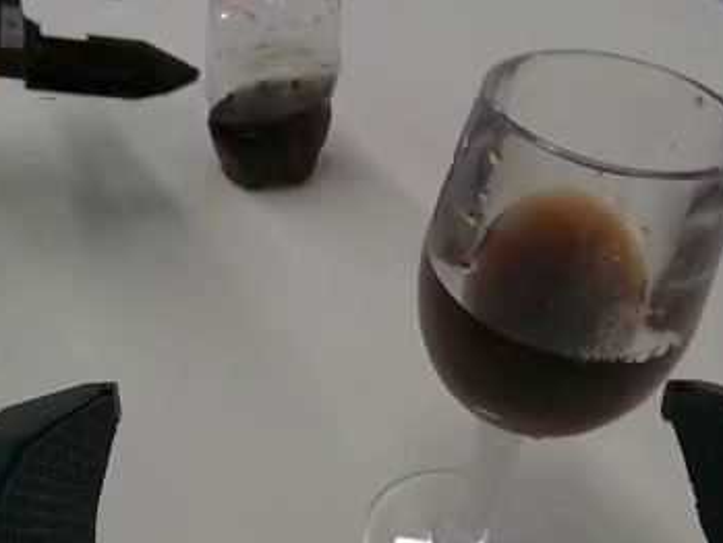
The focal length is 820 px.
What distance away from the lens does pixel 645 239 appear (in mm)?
180

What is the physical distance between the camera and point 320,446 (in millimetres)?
335

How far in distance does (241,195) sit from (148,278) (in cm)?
8.9

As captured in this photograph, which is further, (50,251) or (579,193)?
(50,251)

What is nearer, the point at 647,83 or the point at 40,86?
the point at 647,83

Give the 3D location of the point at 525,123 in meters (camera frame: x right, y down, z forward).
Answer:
(0.040, -0.037, 0.211)

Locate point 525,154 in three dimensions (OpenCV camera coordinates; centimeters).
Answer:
(3.5, -2.5, 18.3)

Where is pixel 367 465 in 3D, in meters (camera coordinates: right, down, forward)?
(0.002, 0.079, 0.331)

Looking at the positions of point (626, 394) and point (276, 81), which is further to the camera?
point (276, 81)

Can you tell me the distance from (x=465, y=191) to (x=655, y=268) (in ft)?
0.154

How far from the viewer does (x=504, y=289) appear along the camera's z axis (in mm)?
194

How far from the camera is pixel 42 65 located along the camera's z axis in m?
0.368

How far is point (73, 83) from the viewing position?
38.1 centimetres

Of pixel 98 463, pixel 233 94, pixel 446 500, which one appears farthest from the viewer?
pixel 233 94

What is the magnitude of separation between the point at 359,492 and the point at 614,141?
174 mm

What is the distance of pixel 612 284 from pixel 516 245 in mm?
23

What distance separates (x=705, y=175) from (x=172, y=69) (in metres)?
0.292

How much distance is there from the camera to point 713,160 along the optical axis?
0.658 feet

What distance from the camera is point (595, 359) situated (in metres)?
0.196

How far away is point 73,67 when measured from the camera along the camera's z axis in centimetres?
37.6

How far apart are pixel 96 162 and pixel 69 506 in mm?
421

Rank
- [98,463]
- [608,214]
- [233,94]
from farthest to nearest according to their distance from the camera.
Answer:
[233,94] > [608,214] > [98,463]

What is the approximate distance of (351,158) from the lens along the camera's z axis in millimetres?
512
